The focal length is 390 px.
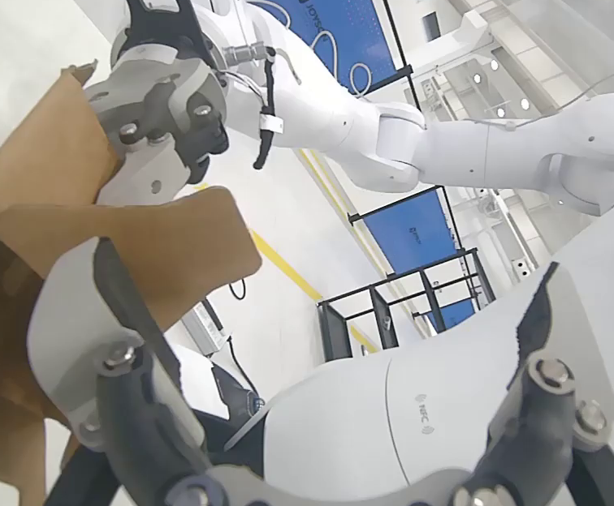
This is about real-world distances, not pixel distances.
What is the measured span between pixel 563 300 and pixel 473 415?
0.982ft

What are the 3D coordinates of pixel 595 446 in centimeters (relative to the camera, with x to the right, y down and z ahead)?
(5.4, 3.7, 6.7)

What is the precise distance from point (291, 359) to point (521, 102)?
514.0 cm

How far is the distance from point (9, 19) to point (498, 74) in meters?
6.252

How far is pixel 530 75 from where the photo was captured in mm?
4810

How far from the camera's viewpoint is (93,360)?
0.085 metres

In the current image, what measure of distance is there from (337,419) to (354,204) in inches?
163.84

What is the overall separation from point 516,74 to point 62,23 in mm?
6051

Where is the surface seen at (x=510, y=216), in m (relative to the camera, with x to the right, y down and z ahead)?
(2.914, -0.530, 5.308)

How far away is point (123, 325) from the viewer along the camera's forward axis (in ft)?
0.303

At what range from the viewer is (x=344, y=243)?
3966mm

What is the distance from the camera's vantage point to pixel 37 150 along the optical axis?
5.16 inches

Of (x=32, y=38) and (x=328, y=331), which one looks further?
(x=328, y=331)

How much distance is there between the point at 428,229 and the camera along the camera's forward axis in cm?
453.5

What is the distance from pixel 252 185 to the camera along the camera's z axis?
2370mm

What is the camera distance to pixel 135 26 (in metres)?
0.234

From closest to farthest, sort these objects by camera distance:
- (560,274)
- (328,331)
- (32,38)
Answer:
(560,274), (32,38), (328,331)

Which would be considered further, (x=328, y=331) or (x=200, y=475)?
(x=328, y=331)

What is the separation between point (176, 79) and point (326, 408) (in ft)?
1.281

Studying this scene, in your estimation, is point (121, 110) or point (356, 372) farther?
point (356, 372)

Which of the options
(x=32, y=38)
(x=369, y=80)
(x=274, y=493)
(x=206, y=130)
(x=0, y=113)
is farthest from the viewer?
(x=369, y=80)

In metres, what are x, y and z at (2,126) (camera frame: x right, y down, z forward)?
(-0.263, -0.110, 0.345)

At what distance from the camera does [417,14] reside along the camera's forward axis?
5094 millimetres
